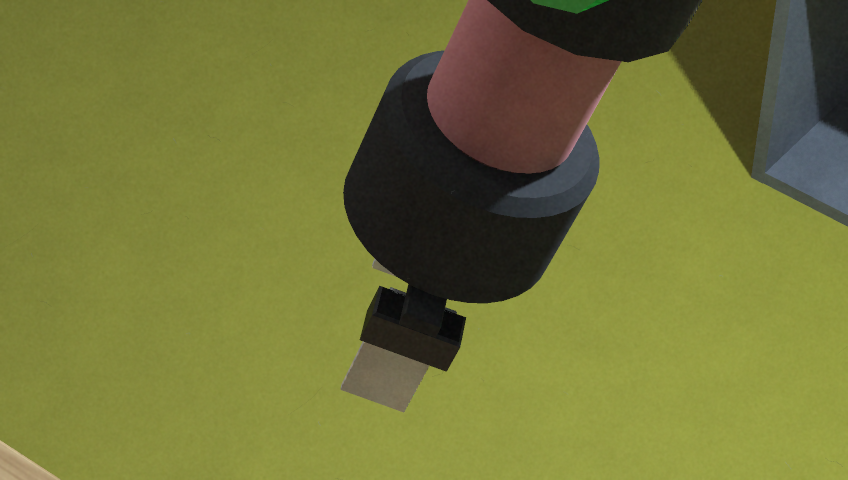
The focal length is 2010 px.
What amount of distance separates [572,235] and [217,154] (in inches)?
13.64

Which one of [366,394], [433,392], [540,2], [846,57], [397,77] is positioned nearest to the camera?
[540,2]

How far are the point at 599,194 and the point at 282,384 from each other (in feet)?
1.189

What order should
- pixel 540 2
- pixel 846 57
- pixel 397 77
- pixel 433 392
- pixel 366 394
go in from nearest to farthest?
pixel 540 2 → pixel 397 77 → pixel 366 394 → pixel 433 392 → pixel 846 57

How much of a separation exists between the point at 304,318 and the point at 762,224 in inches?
16.72

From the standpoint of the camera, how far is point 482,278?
0.628 metres

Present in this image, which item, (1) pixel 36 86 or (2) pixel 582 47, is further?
(1) pixel 36 86

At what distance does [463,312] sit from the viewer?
5.704 ft

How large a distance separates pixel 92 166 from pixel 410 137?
1303 mm

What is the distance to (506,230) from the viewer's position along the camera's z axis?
0.613 m

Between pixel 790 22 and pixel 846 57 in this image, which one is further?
pixel 846 57

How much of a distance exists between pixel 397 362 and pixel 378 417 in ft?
3.268

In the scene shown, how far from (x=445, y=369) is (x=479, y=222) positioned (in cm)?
6.1

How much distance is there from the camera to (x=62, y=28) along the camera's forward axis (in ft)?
6.644

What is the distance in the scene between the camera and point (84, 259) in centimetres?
178.9

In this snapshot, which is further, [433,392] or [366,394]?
[433,392]

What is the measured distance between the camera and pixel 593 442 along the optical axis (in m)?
1.633

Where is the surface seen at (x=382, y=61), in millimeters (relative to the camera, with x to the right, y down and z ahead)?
(-41, -176, 1983)

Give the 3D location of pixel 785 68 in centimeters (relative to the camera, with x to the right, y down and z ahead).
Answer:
(31.8, -15.1, 176.5)

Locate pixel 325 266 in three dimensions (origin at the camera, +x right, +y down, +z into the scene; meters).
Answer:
(-0.087, 0.024, 1.780)

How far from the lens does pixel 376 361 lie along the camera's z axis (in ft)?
2.183

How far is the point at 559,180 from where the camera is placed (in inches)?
24.40

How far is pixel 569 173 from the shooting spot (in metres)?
0.624
